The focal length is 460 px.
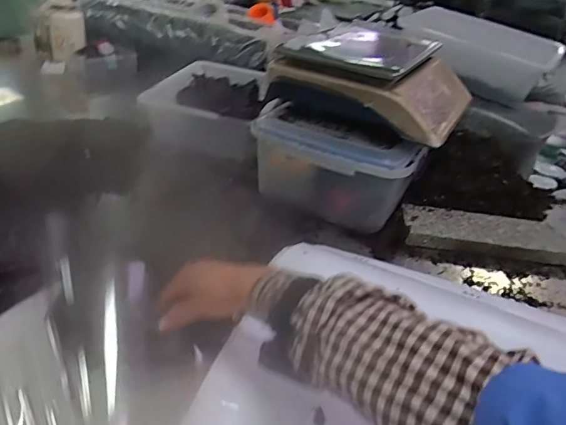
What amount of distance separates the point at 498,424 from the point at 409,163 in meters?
0.571

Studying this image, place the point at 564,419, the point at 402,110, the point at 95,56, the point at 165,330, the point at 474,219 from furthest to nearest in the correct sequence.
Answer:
the point at 95,56, the point at 474,219, the point at 402,110, the point at 165,330, the point at 564,419

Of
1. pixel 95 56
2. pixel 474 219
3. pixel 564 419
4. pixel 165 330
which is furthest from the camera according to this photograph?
pixel 95 56

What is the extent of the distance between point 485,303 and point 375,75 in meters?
0.400

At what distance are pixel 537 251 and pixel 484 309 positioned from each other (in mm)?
251

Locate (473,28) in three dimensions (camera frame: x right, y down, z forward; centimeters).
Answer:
(53.7, -51.8, 128.5)

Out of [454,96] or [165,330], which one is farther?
[454,96]

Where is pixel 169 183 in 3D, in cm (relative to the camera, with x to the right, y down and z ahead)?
(-23.5, -5.9, 94.5)

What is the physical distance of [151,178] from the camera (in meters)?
0.934

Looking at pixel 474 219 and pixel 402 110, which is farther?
pixel 474 219

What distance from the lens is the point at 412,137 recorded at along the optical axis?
758 mm

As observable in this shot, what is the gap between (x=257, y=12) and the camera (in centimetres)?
167.3

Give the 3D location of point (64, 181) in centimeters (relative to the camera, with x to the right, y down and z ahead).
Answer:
(-40.5, -5.8, 84.7)

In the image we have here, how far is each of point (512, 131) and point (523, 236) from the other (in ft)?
1.112

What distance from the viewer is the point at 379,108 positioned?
76.4 centimetres

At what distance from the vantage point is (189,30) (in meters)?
1.381

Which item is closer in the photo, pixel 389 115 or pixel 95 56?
pixel 389 115

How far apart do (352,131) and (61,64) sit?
1.013 metres

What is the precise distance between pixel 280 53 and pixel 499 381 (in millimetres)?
684

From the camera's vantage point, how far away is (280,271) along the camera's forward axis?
453 mm

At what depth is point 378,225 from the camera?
2.678 feet

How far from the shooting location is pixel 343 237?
82.1cm

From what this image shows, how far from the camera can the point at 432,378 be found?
300 millimetres
